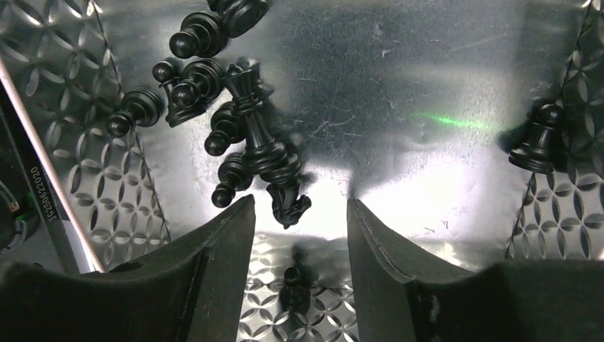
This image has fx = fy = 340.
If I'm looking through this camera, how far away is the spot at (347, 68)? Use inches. About 5.0 inches
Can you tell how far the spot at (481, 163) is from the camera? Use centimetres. About 13.9 centimetres
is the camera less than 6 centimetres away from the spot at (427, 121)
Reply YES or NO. NO
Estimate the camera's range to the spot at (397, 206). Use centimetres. About 15.6 centimetres
